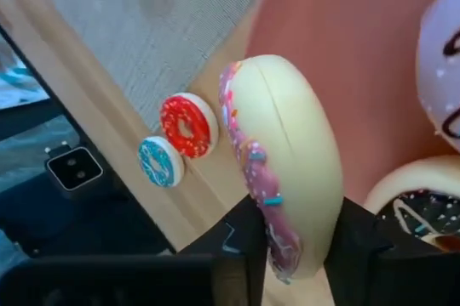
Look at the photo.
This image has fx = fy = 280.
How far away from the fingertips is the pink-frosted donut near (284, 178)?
about 38 mm
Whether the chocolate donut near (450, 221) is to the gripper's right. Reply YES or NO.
YES
